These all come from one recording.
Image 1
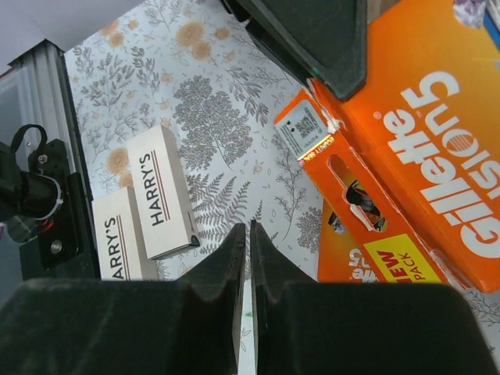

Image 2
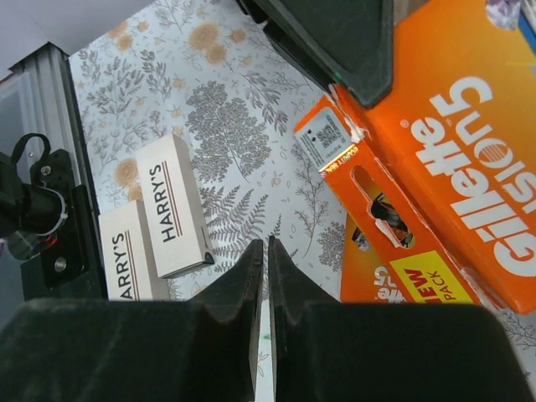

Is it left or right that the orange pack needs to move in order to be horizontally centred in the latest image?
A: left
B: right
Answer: A: left
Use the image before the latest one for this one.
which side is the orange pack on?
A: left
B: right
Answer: B: right
